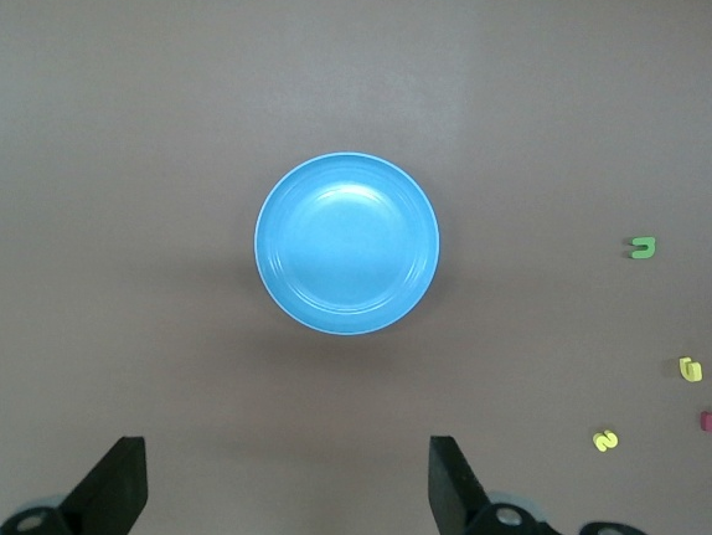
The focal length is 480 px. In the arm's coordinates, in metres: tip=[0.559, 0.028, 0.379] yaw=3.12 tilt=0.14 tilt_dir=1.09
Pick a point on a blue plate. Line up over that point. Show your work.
Blue plate: pixel (346, 235)
Spot straight below the gripper: (330, 248)
Error right in the picture ≈ 0.018 m
Error up in the picture ≈ 0.014 m
Picture right, in the arm's axes = (cos(yaw), sin(yaw)) = (cos(3.12), sin(3.12)) = (-1.000, 0.022)
Picture up, in the arm's axes = (-sin(yaw), cos(yaw)) = (-0.022, -1.000)
Move = error right * picture right + error up * picture up = 0.018 * (-1.000, 0.022) + 0.014 * (-0.022, -1.000) = (-0.018, -0.014) m
New position = tip + move = (0.559, 0.028) + (-0.018, -0.014) = (0.541, 0.014) m
Length of the move = sqrt((-0.018)^2 + (-0.014)^2) = 0.023 m
Lined up already (within 0.02 m)? 0.023 >= 0.02, so no
